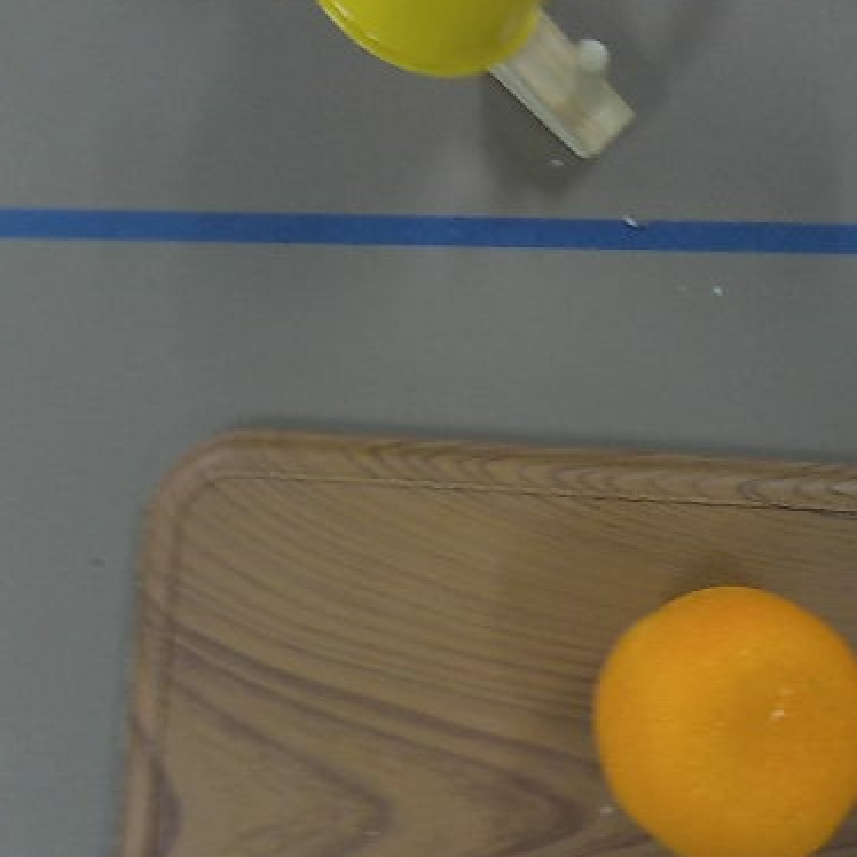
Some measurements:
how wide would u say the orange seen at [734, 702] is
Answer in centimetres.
About 7.4 cm.
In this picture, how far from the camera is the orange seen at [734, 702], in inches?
That's 10.8 in.
